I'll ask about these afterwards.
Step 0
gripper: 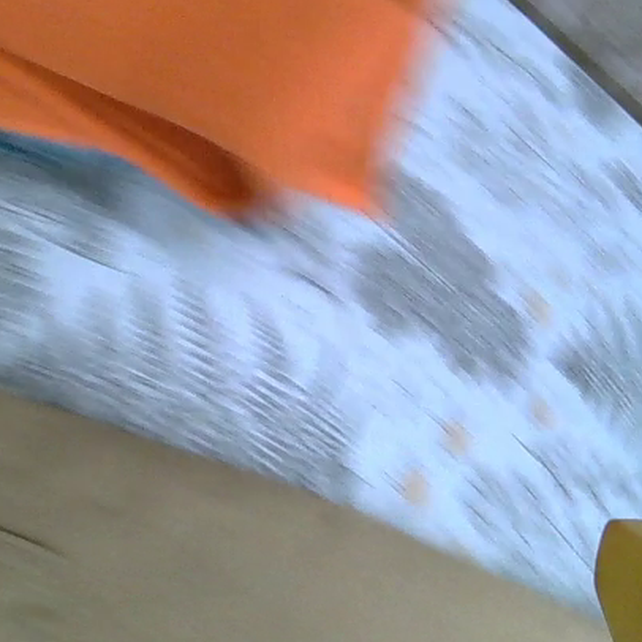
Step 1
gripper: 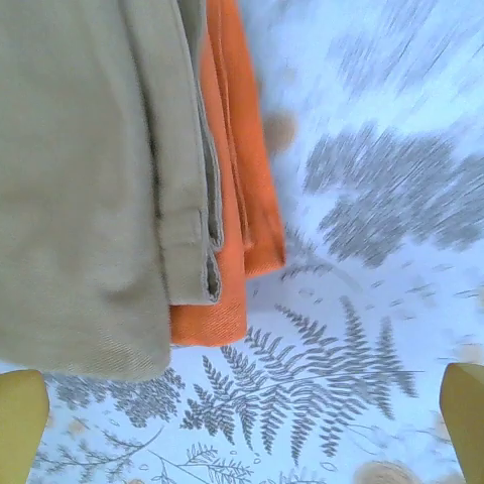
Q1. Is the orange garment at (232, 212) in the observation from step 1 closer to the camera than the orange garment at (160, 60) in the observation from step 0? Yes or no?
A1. No.

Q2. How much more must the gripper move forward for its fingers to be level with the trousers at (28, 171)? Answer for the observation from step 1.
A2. 158 mm.

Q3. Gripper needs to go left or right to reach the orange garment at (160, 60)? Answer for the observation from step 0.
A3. Left.

